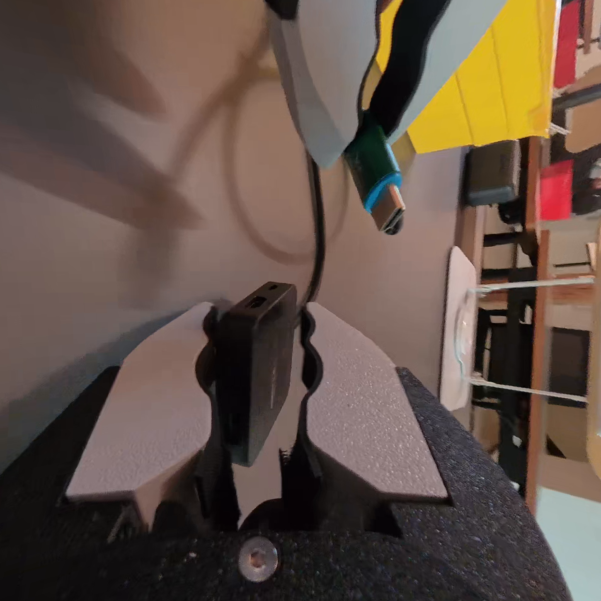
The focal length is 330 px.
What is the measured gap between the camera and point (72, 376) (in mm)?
101

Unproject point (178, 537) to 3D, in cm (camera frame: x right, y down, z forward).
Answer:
(-1.9, 3.7, 4.7)

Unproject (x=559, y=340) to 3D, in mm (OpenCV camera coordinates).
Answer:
(1495, 260, 2140)

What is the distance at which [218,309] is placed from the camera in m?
0.153

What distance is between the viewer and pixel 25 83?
9.6 centimetres

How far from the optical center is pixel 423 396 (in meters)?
0.087

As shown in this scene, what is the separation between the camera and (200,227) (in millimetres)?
146

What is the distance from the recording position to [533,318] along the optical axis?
160.3 centimetres

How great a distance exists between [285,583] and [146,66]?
16.3cm

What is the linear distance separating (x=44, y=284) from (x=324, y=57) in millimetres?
103

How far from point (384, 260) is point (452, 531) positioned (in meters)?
0.266

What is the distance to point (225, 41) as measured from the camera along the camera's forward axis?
16.1 cm

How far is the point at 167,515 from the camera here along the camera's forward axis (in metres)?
0.053

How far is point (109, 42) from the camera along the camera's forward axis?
11.7cm

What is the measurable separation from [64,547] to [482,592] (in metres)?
0.065

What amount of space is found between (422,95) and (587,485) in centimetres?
537.2

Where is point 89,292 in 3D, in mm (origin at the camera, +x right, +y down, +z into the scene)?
(-73, -2, 107)
